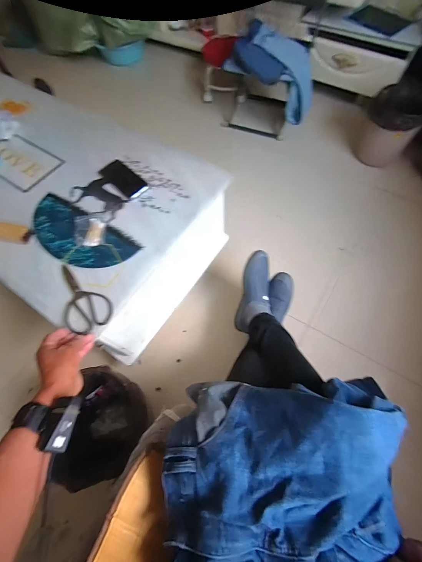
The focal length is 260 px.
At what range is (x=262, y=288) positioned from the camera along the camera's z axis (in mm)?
821

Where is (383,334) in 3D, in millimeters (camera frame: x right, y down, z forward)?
(759, 235, 1130)

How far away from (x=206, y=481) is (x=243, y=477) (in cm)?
5.5

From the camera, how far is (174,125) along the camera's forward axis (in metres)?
1.469

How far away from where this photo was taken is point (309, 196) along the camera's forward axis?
145.8cm

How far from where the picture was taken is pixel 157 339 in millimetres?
925

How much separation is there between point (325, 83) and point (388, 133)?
518 mm

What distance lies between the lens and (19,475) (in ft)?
1.076

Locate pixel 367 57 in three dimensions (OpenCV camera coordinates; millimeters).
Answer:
(807, -1151, 1322)

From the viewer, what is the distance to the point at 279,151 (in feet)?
4.732

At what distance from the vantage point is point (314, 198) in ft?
4.789

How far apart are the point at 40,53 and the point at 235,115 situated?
1456 millimetres

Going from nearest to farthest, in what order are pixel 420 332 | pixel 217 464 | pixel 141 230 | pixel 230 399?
pixel 217 464 → pixel 230 399 → pixel 141 230 → pixel 420 332

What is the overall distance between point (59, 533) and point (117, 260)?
55.3 centimetres

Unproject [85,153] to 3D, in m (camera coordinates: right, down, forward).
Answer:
(-0.408, -0.416, 0.835)

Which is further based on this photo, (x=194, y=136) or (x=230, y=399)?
(x=194, y=136)

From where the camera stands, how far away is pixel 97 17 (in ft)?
5.302

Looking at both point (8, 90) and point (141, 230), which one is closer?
point (141, 230)

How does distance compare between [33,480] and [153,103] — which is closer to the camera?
[33,480]

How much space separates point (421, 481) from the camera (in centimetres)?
79.4

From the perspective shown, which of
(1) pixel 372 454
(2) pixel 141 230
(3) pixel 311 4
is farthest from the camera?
(3) pixel 311 4

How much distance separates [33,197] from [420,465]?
1453 mm

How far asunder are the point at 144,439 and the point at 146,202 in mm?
584
